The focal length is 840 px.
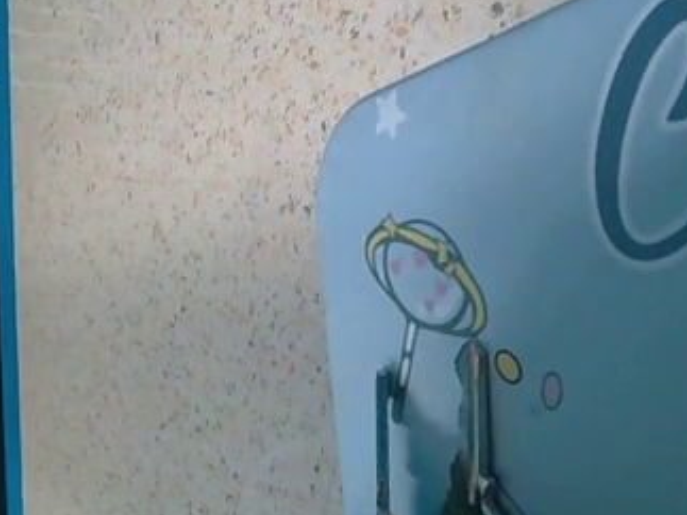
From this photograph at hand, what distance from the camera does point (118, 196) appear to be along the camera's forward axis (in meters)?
0.381

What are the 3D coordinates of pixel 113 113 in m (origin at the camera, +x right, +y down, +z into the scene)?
(-0.103, -0.065, 0.381)

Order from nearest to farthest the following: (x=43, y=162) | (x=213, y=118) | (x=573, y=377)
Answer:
(x=573, y=377)
(x=213, y=118)
(x=43, y=162)

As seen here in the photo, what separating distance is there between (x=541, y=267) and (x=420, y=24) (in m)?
0.137

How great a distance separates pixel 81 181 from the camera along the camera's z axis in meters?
0.417

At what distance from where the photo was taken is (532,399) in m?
0.090

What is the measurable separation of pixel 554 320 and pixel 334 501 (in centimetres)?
17.4

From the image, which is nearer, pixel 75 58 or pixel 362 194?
pixel 362 194

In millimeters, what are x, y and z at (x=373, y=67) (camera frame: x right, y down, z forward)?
(8, -52, 227)

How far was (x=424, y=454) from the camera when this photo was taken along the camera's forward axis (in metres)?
0.103

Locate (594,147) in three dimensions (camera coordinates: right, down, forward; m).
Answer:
(0.025, -0.011, 0.081)

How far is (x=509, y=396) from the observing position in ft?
0.304

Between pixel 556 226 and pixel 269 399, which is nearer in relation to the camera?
pixel 556 226

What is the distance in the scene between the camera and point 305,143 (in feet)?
0.839

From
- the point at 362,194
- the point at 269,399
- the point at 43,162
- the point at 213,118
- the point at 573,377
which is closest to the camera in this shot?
the point at 573,377

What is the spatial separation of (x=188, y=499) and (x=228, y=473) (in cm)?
3.7

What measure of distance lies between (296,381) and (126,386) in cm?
14.2

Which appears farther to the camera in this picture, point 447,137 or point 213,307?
point 213,307

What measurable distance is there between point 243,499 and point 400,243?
0.210 m

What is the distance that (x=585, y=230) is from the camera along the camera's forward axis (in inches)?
3.26

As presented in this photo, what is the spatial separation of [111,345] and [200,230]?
10.7 centimetres

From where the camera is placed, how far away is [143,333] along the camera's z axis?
0.359 meters

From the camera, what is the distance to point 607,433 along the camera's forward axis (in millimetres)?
83
